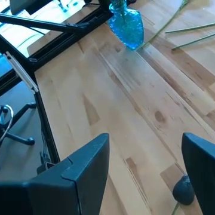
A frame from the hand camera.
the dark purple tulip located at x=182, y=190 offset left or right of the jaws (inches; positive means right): 3.0
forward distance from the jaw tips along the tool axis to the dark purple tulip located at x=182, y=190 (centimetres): 15.3
